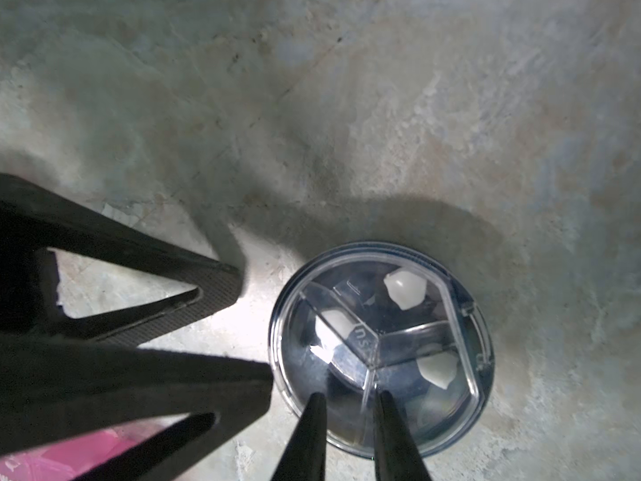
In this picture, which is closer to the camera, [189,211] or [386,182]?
[386,182]

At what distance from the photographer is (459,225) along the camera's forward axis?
0.337ft

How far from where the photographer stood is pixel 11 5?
0.436ft

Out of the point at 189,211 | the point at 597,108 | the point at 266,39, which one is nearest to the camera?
the point at 597,108

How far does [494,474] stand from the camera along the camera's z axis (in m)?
0.117

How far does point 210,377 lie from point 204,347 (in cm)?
7.3

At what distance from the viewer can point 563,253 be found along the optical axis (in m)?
0.096

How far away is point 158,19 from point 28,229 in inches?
3.25

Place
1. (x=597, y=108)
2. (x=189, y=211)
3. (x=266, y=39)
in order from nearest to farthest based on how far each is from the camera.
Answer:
1. (x=597, y=108)
2. (x=266, y=39)
3. (x=189, y=211)

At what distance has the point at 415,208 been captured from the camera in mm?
105

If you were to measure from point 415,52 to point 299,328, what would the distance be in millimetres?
100

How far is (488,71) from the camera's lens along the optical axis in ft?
0.300

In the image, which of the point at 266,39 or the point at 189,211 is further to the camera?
the point at 189,211

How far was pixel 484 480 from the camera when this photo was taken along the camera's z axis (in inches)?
4.67

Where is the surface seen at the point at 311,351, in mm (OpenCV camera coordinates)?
(-3, 41, 119)

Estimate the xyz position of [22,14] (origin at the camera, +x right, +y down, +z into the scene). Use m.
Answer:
(-0.123, -0.087, 0.132)

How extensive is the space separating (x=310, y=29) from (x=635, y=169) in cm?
11.3

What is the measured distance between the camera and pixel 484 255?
10.3 cm

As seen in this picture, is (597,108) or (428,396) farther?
(428,396)

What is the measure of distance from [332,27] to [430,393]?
12.6 centimetres

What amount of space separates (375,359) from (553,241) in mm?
74

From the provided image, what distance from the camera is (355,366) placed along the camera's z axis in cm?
11.7

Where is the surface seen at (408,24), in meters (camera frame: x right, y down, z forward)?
(0.029, -0.066, 0.095)
